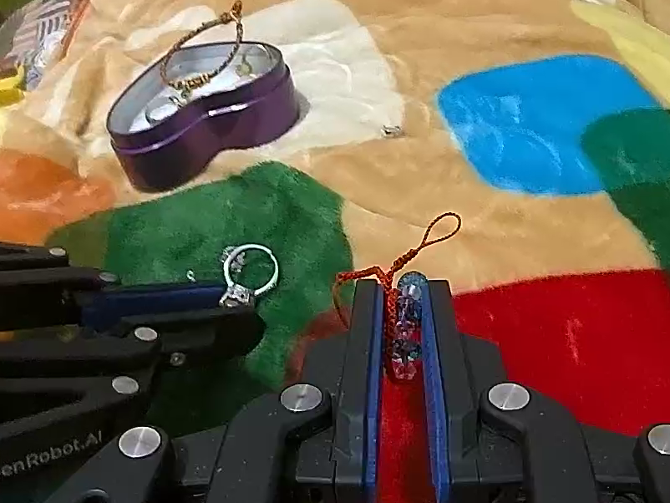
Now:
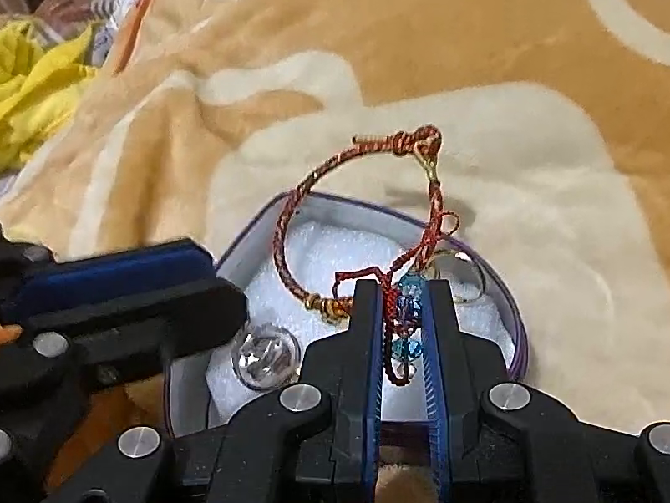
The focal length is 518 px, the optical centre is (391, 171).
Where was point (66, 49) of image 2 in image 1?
[4, 83]
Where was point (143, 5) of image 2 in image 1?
[67, 39]
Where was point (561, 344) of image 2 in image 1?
[320, 91]
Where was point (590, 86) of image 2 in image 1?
out of view
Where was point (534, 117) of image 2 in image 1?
[312, 10]
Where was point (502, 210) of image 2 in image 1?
[292, 52]
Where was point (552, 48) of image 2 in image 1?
out of view
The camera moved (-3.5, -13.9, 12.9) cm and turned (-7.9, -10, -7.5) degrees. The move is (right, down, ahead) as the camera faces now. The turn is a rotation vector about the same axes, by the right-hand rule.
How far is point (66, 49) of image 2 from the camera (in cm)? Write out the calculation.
Match in image 1: (4, 83)
Lens distortion: too large to triangulate
Depth by eye ≈ 55.0 cm
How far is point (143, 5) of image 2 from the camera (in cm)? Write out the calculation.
Match in image 1: (67, 39)
Lens distortion: too large to triangulate
Depth by eye ≈ 51.4 cm
